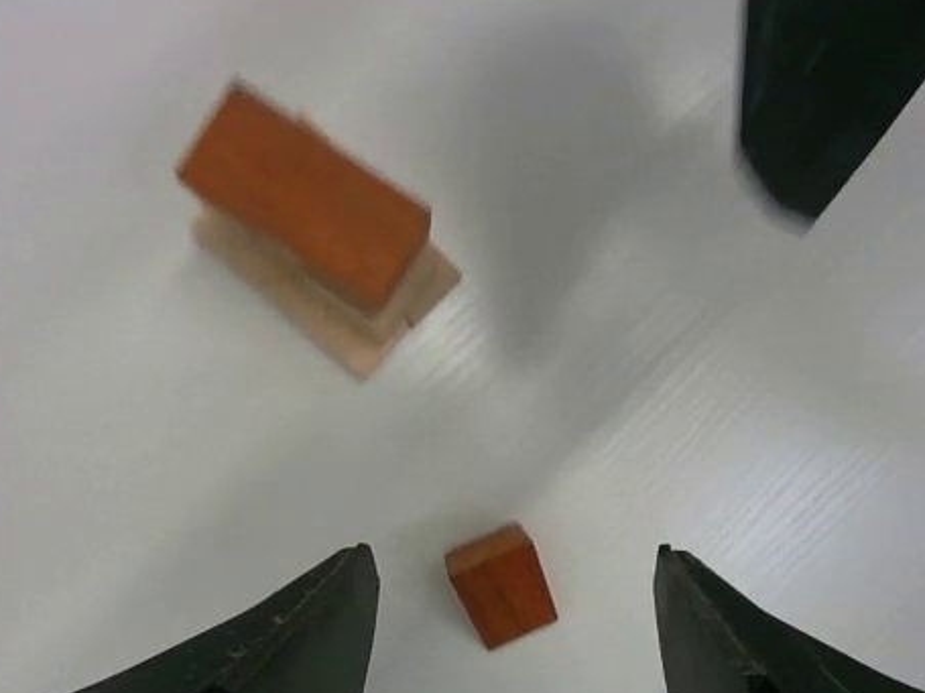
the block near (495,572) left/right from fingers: 10 millimetres to the left
